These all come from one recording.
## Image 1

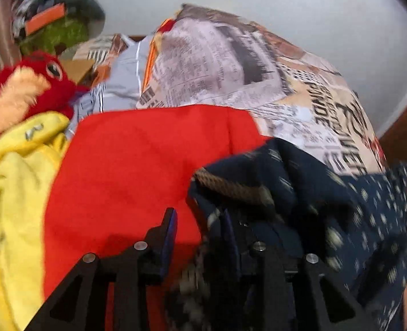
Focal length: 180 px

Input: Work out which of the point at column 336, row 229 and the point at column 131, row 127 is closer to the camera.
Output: Closer: the point at column 336, row 229
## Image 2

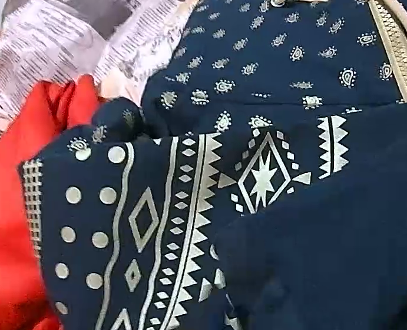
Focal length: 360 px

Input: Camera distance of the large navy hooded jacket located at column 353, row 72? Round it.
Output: About 18 centimetres from the camera.
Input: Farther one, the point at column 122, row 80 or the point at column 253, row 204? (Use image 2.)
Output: The farther one is the point at column 122, row 80.
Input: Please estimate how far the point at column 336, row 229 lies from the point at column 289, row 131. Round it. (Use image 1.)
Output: About 20 centimetres apart.
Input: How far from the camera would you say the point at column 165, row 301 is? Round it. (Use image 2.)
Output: It's 15 centimetres away.
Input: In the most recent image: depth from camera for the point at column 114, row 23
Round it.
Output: Around 45 centimetres.
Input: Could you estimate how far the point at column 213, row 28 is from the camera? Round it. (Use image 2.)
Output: Roughly 26 centimetres from the viewpoint.
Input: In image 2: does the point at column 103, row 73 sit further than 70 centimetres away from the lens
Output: no
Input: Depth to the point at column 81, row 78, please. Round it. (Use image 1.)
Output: Around 36 centimetres.
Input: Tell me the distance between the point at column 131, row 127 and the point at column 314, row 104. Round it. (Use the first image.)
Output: It comes to 37 centimetres.
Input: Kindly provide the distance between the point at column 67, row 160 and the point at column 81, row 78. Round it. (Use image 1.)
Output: It comes to 40 centimetres.
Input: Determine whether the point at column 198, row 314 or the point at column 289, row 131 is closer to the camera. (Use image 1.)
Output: The point at column 198, row 314 is nearer.
